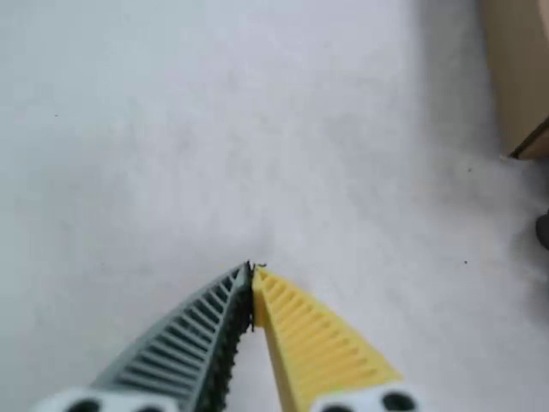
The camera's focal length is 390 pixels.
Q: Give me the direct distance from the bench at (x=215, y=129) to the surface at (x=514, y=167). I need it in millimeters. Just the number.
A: 140
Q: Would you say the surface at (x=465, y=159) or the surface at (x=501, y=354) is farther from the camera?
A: surface at (x=465, y=159)
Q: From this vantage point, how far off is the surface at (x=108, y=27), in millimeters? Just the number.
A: 238
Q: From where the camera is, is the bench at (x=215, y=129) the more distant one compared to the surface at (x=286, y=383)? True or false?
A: true
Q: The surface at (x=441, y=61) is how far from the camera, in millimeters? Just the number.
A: 192
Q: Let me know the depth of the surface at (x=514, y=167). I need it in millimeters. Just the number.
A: 169
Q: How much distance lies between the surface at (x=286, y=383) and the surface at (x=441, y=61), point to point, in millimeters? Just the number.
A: 173
